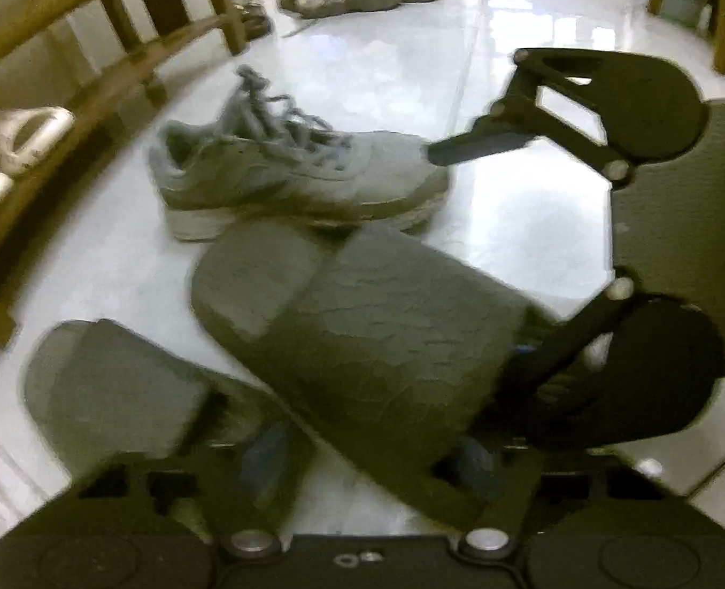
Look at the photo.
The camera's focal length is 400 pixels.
The point at (135, 325) is less than 0.4m from camera, true? Reply YES or NO.
=> YES
Who's farther from the camera here, the point at (114, 307) or the point at (100, 396)?
=> the point at (114, 307)
Please report the distance between the lens and the point at (570, 354). Use m.
=> 0.125m
